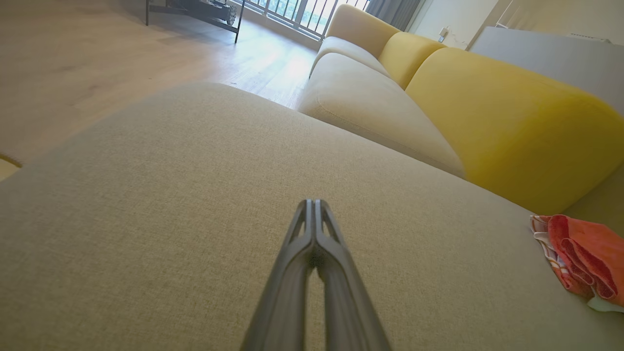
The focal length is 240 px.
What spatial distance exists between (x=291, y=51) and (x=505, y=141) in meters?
2.454

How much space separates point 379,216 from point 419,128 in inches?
24.62

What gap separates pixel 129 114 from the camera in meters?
0.297

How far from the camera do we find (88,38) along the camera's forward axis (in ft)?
3.932

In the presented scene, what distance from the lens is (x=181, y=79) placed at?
123.7cm

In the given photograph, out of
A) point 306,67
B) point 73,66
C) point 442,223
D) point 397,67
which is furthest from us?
point 306,67

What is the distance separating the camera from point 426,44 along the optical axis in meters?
1.591

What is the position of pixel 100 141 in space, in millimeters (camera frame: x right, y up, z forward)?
(-221, 28, 244)

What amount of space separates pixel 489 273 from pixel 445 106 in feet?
3.184

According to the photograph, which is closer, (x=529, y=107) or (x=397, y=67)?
(x=529, y=107)

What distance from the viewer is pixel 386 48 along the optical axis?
7.923ft

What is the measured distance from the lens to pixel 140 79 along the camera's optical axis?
109.8cm

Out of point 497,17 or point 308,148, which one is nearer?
point 308,148

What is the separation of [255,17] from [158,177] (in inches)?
148.17

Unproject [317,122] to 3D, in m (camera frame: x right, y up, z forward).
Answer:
(0.012, 0.090, 0.465)

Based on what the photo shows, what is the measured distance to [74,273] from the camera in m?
0.149

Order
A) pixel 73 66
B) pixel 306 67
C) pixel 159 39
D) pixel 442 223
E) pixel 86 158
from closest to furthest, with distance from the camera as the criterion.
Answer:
pixel 86 158, pixel 442 223, pixel 73 66, pixel 159 39, pixel 306 67

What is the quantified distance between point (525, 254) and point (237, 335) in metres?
0.424

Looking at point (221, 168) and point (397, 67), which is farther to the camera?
point (397, 67)

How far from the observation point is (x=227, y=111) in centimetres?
37.0

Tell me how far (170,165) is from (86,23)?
1.809 metres

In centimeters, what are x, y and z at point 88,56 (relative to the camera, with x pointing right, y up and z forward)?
(-104.5, 52.7, 107.1)

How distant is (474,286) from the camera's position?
0.259m
